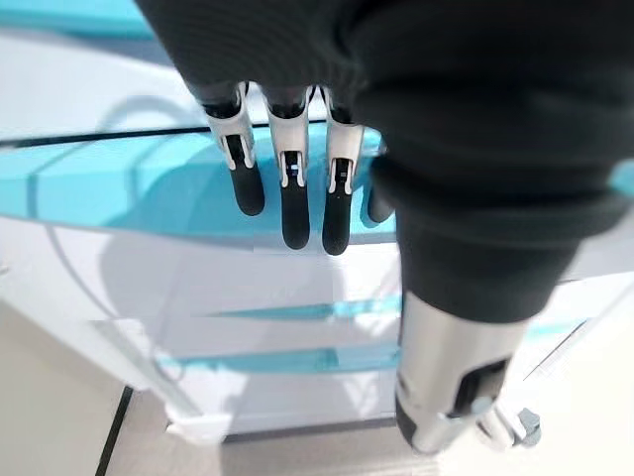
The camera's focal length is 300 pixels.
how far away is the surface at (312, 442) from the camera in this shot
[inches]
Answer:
22.8
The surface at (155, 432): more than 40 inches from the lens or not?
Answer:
No
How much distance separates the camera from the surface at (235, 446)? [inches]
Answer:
22.5
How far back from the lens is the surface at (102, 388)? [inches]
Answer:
23.5
